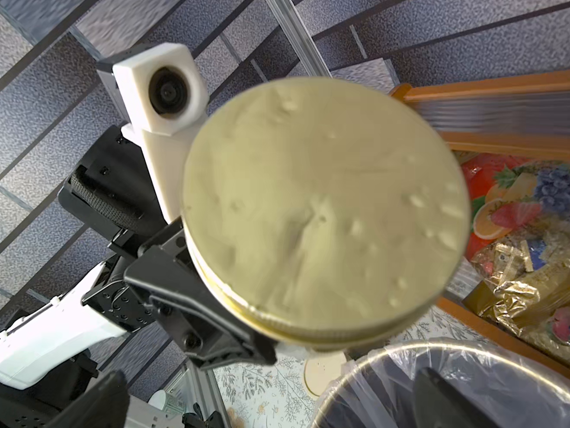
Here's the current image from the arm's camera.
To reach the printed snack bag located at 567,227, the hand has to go right.
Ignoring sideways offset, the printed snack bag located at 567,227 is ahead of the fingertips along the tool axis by 19.5 centimetres.
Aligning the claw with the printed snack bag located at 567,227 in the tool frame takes 29.7 centimetres to the right and 4.7 centimetres down.
